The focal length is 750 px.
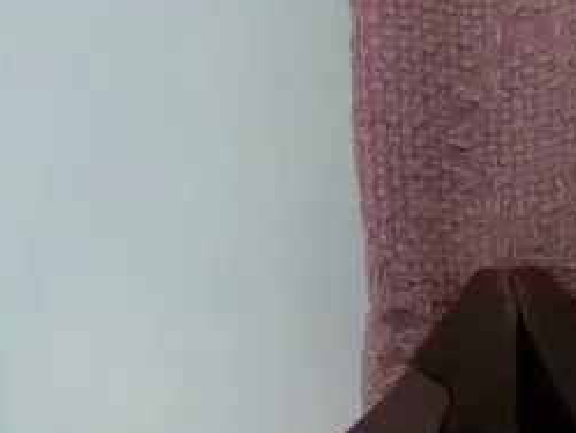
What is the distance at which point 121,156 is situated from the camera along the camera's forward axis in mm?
156

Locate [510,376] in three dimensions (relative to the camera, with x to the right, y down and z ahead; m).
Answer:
(0.022, 0.016, 0.071)

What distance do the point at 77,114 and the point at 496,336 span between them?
0.111 metres

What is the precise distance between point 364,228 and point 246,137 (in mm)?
31

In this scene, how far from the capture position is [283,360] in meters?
0.134

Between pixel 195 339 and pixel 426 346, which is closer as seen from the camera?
pixel 426 346

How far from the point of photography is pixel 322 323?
130 millimetres

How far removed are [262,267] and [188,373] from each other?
0.026 metres

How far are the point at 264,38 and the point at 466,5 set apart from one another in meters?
0.040

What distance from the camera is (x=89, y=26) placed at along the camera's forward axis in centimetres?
16.3

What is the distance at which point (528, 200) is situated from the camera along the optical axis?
0.357 ft

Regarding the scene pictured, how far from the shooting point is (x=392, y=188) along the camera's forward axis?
0.118m

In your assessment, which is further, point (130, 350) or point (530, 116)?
point (130, 350)

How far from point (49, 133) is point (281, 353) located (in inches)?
2.82

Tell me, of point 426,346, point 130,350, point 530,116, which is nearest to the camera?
point 426,346

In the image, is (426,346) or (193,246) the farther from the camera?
(193,246)

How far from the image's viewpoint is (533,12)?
10.9 cm

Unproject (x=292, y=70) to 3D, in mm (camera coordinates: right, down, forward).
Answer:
(1, -26, 135)

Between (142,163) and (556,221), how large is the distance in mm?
83

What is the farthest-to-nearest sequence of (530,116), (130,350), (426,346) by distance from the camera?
1. (130,350)
2. (530,116)
3. (426,346)

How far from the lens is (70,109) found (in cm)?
16.5

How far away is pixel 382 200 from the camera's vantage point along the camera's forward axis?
0.389 feet

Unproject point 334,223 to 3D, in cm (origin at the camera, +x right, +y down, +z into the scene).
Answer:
(0.8, 0.1, 12.9)
